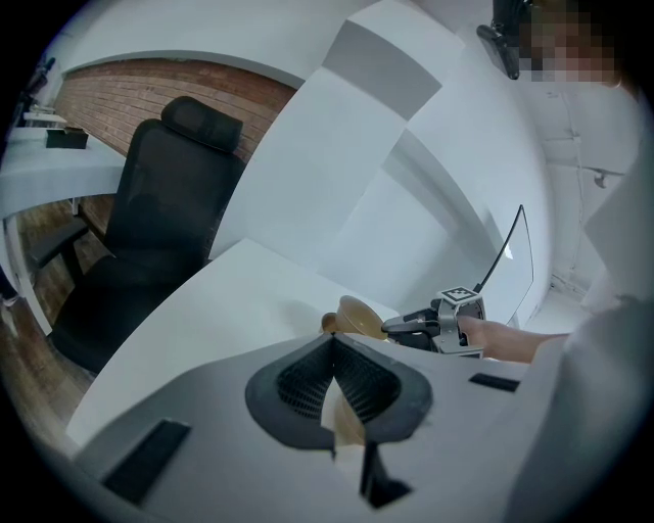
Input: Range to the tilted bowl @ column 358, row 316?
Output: 325 millimeters
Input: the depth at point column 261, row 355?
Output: 68 millimeters
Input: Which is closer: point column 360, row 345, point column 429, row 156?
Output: point column 360, row 345
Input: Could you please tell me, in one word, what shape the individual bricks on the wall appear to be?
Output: Rectangular
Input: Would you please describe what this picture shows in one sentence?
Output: A fisheye view from a gripper shows a white desk where a person's hand operates another gripper near a tan bowl-like item, with a black office chair and a brick wall in the background.
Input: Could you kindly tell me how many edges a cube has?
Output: Twelve edges
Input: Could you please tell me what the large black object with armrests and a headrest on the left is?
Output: It is an office chair.
